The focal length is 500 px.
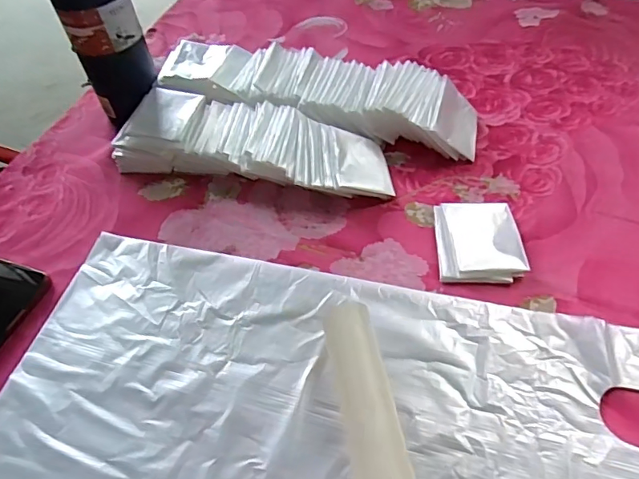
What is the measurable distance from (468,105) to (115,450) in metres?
0.488

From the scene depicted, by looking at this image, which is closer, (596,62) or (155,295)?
(155,295)

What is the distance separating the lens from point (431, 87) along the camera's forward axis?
54.3cm

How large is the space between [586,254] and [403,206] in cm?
17.4

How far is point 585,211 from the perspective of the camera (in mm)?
482

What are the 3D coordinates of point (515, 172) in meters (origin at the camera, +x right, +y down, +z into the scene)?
(0.207, -0.071, 0.519)

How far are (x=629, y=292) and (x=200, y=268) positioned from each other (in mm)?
382

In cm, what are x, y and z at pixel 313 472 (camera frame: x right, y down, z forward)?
(-0.4, 16.4, 34.8)

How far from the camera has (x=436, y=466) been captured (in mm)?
346

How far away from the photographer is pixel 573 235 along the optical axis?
464mm

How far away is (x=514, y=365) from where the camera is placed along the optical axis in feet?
1.274

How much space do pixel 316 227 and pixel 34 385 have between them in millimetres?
275

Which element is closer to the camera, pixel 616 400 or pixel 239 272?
pixel 616 400

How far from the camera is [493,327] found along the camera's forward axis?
0.409m

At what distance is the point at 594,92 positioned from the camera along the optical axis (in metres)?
0.588

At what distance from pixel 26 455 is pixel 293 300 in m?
0.231

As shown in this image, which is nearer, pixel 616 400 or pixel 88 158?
pixel 616 400

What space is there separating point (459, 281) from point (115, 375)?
0.304 m

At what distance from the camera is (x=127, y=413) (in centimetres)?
38.8

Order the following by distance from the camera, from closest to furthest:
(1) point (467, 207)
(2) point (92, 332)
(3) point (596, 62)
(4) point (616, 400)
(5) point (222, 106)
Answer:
(4) point (616, 400)
(2) point (92, 332)
(1) point (467, 207)
(5) point (222, 106)
(3) point (596, 62)

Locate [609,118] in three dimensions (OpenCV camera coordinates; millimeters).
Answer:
(331, -138, 558)

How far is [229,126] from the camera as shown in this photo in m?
0.542

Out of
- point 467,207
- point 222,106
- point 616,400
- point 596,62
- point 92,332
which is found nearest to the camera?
point 616,400
